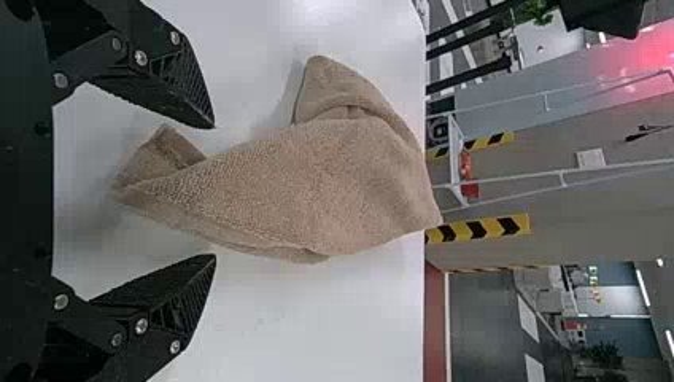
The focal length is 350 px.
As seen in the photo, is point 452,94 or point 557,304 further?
point 557,304

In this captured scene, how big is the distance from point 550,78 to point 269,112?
2584mm

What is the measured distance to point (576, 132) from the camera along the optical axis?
2.063m

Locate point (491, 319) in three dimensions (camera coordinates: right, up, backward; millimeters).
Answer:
(1821, -1574, -4172)

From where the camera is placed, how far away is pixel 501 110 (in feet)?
7.917

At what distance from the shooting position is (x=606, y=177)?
5.803 feet

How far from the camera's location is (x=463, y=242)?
2313mm

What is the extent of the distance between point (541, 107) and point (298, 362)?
97.23 inches

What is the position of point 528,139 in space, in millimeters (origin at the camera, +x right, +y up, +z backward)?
(1204, 325, -2219)

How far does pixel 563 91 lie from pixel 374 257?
2350 mm

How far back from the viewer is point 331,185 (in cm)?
32.2

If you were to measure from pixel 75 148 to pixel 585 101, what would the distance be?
2.571 meters

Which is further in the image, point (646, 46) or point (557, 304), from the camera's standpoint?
point (557, 304)

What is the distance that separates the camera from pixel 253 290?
0.268 metres

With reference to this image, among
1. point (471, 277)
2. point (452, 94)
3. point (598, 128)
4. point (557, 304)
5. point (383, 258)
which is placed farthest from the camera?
point (557, 304)

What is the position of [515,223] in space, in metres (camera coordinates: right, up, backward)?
(1.030, -0.202, -2.038)

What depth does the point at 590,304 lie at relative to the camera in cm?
1118.7

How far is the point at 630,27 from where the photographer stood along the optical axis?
1786mm

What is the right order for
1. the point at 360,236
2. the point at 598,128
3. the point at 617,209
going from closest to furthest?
the point at 360,236
the point at 617,209
the point at 598,128

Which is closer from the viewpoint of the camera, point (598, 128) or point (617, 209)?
point (617, 209)

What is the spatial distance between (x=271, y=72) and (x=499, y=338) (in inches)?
194.96

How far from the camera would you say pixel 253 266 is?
0.897 ft

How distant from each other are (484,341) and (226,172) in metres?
4.190
